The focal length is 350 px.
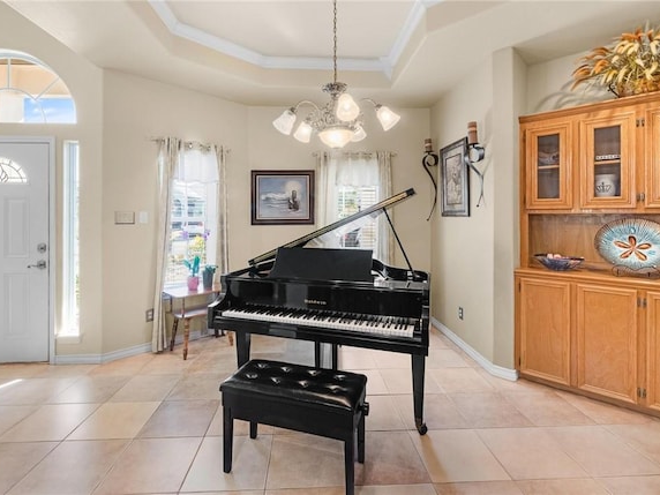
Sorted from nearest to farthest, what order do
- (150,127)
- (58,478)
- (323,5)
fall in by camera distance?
1. (58,478)
2. (323,5)
3. (150,127)

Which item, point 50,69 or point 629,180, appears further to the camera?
point 50,69

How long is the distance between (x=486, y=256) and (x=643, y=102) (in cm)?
158

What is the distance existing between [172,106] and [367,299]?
3208 mm

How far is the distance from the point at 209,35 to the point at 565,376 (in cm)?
441

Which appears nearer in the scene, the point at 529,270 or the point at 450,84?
the point at 529,270

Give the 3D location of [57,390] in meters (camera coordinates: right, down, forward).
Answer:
(-2.29, 1.20, 2.84)

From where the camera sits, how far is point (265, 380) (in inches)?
75.1

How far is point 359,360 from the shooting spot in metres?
3.59

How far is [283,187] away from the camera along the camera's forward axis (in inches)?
180

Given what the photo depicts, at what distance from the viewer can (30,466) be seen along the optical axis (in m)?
1.95

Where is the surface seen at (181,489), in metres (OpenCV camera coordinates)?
(-0.79, 1.28, 1.82)

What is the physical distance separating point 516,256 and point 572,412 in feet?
4.14

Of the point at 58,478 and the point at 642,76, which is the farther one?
the point at 642,76

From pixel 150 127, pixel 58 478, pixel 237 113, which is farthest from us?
pixel 237 113

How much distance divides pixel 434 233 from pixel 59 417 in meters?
4.24

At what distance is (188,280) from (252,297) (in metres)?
1.73

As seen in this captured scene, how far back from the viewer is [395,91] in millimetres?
4090

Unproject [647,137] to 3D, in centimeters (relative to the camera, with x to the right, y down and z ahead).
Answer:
(230, -80, 262)

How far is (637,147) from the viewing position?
8.72ft

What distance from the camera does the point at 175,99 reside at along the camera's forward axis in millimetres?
3886

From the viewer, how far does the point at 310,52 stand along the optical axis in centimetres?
375

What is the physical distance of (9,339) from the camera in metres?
3.34
